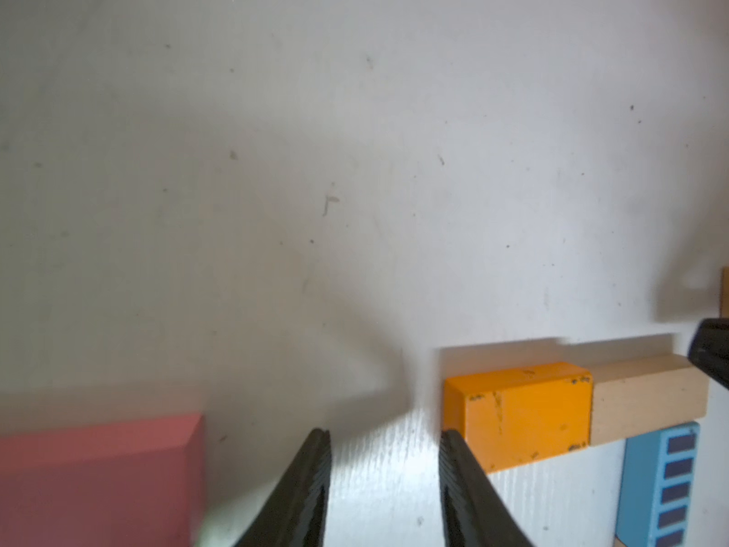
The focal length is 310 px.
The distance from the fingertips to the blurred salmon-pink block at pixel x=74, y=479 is 75mm.
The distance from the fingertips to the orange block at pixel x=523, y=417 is 49mm.
